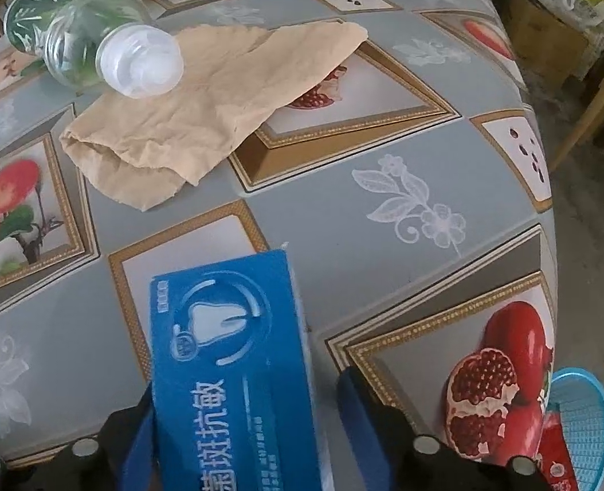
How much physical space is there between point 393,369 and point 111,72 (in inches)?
7.03

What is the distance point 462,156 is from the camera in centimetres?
16.8

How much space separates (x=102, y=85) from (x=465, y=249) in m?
0.235

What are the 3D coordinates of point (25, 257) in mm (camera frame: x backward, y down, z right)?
(-137, 1, -137)

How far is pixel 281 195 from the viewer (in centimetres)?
15.4

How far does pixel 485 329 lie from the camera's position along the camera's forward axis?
12.6cm

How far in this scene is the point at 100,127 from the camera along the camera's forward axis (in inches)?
6.23

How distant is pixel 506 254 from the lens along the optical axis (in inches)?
5.61

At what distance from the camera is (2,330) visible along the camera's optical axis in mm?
119

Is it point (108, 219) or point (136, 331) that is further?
point (108, 219)

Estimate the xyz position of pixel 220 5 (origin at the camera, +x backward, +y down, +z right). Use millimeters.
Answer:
(-242, -206, -58)

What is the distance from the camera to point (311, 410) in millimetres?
83

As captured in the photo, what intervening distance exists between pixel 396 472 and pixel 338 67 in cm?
20.9

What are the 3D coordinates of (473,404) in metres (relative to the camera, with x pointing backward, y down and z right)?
(-0.113, 0.057, 0.067)

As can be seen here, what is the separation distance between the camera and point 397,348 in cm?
12.4

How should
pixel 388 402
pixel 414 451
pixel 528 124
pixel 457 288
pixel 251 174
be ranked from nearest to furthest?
pixel 414 451 < pixel 388 402 < pixel 457 288 < pixel 251 174 < pixel 528 124

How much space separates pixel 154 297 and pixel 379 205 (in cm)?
10.1

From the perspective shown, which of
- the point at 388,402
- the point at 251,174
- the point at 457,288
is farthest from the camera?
the point at 251,174

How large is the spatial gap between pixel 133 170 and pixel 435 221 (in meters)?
0.140

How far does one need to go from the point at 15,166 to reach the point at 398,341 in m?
0.234

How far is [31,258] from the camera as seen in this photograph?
136mm

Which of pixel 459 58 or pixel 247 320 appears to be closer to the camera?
pixel 247 320

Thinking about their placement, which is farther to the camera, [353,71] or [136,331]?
[353,71]
